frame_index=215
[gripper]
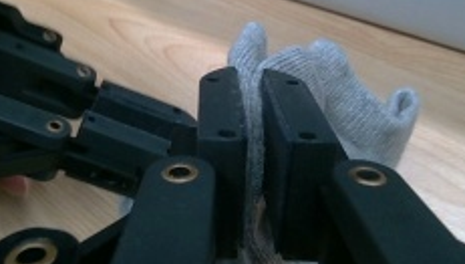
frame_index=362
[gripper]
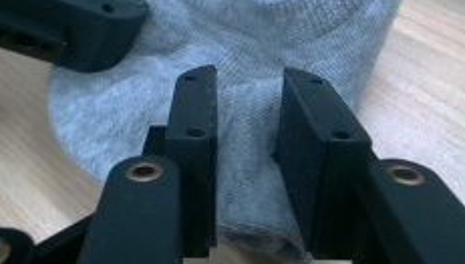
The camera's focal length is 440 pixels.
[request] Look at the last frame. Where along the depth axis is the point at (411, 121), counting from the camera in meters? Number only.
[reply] 0.121
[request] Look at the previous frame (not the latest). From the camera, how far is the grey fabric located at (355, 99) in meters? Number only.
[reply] 0.131
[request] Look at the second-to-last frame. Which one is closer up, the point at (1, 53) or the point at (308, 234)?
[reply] point at (308, 234)
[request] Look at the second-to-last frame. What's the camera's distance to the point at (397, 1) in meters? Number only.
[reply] 0.193
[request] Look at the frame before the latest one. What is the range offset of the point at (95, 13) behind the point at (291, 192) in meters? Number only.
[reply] 0.179
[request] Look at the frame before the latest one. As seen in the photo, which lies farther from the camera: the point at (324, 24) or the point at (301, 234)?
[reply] point at (324, 24)
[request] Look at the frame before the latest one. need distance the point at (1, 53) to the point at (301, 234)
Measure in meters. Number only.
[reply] 0.123
